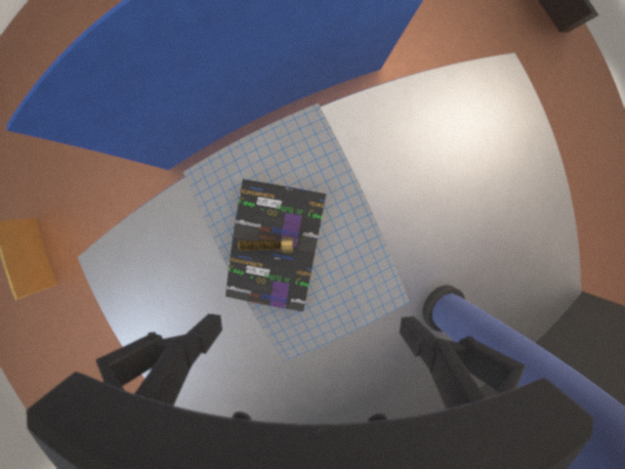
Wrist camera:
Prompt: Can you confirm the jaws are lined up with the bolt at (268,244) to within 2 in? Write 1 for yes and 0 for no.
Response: 0

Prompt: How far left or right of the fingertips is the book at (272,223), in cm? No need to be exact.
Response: left 6 cm

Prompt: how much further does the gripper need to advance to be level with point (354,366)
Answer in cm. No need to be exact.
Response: around 29 cm

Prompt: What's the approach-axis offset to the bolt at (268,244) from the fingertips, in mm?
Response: around 246 mm

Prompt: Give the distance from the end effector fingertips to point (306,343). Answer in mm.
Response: around 332 mm

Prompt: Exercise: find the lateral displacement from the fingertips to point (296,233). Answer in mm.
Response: left 24 mm

